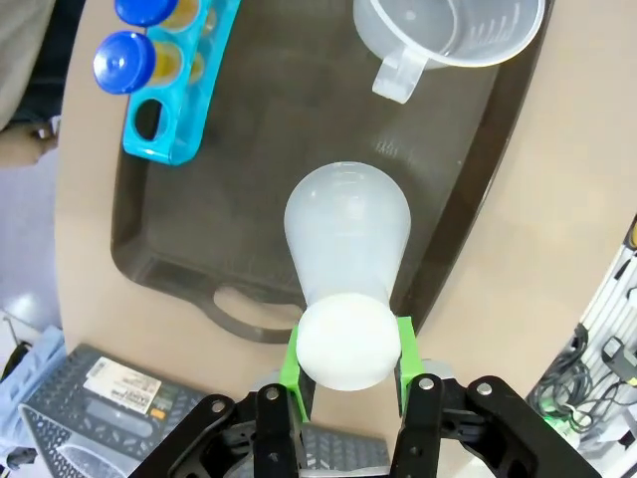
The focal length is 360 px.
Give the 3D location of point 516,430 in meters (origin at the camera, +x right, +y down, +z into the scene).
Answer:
(0.051, 0.048, 0.076)

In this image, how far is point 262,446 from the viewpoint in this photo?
82 millimetres

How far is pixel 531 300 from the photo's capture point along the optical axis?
333 millimetres

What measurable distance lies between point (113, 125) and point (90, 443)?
0.327m

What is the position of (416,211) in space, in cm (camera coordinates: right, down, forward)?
(7.9, -2.7, 29.4)

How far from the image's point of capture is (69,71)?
0.805 ft

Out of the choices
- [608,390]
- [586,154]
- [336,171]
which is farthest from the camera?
[608,390]

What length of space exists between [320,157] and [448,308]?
19.0 centimetres

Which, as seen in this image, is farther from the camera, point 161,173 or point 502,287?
point 502,287

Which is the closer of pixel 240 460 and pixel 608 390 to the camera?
pixel 240 460

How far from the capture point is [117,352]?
375 millimetres

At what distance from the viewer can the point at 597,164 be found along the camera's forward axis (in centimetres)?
27.2

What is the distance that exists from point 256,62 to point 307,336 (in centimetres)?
21.6

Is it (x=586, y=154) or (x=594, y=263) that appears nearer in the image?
(x=586, y=154)

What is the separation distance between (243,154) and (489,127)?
19.6 cm

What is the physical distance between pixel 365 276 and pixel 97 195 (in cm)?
28.5

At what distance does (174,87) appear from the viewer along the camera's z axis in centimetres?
20.3

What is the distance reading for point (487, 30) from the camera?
0.590 feet

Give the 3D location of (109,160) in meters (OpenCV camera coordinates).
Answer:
(-0.191, -0.076, 0.282)

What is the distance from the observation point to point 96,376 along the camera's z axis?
335mm

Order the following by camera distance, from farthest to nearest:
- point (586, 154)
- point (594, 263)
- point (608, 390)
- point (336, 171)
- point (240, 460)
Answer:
point (608, 390)
point (594, 263)
point (586, 154)
point (336, 171)
point (240, 460)

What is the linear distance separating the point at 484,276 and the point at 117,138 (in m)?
0.360

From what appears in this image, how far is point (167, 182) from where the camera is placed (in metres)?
0.287
